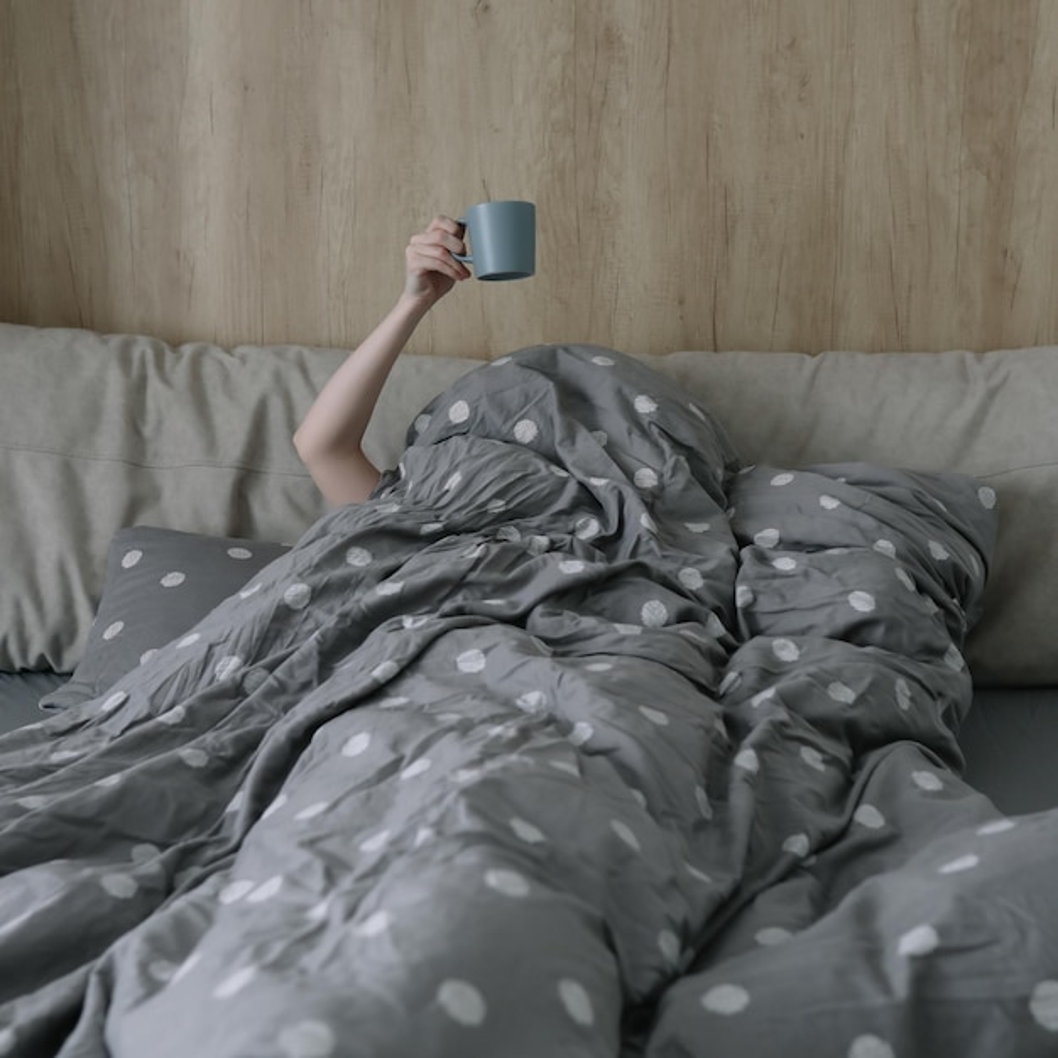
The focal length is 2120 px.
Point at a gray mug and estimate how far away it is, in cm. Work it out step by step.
Pixel: (501, 239)
Edge pixels: (497, 203), (504, 278)
Apparent size = √((504 - 497)² + (278 - 203)²) = 75 px
True size ≈ 9.0 cm
Depth = focal length × true size / apparent size = 2120 × 9.0 / 75 = 254.4 cm
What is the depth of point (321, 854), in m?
1.850
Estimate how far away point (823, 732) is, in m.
2.225
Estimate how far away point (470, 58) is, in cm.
307.5
